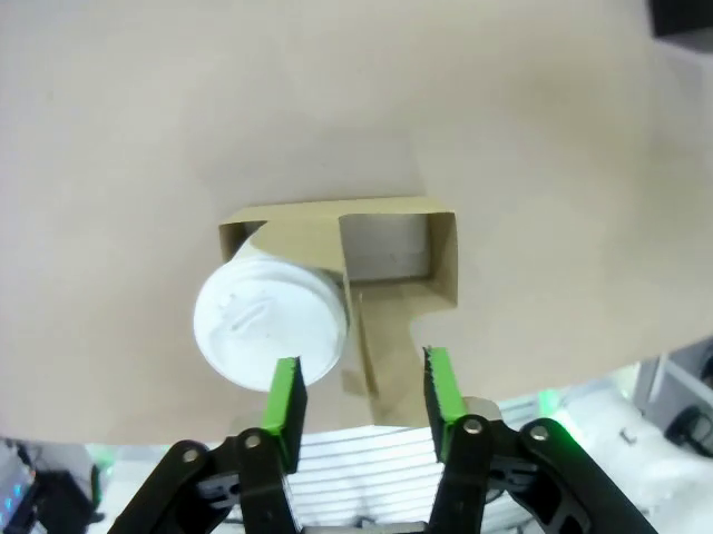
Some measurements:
Of the spot at pixel (524, 388) and the spot at pixel (325, 176), which is a longer way from the camera?

The spot at pixel (524, 388)

Of the spot at pixel (187, 114) and the spot at pixel (91, 365), which is a longer way from the camera?

The spot at pixel (91, 365)

Of the spot at pixel (26, 366) and the spot at pixel (221, 352), which is a longer way from the camera?

The spot at pixel (26, 366)

Let me check the distance from the spot at pixel (91, 365) to the spot at pixel (478, 359). Roughly is fine. Write numbers in words.

Forty-six centimetres

How far back from the lens is the spot at pixel (478, 359)? Roughly is fine. Write numbers in words.

Forty-four centimetres

Estimate the true distance between the spot at pixel (325, 176) and the spot at pixel (221, 352). Roughly is fine. Write numbers in words.

Twenty-one centimetres

Calculate the distance from the spot at pixel (524, 388) to the spot at pixel (187, 114). Roughly is fine. Write numbers in words.

Forty-nine centimetres

